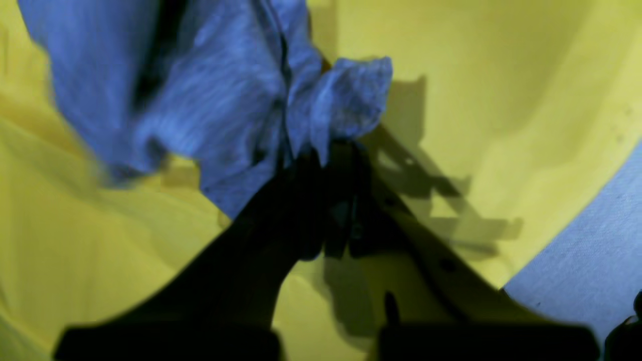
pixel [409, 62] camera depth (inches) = 5
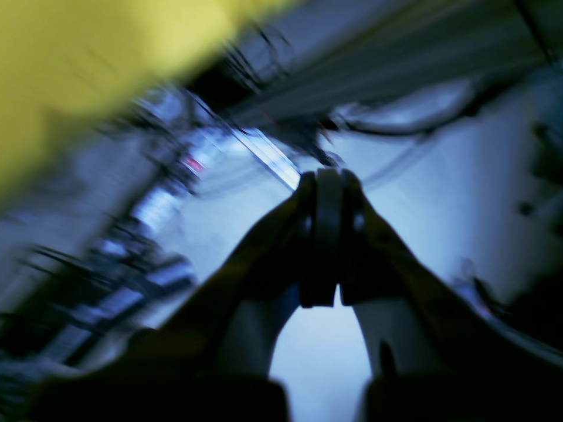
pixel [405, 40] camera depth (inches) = 9
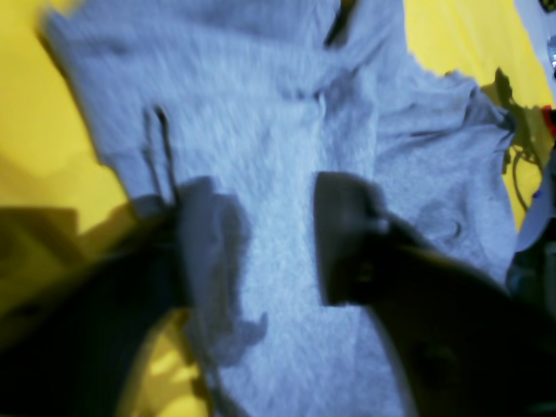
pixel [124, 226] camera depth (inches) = 7
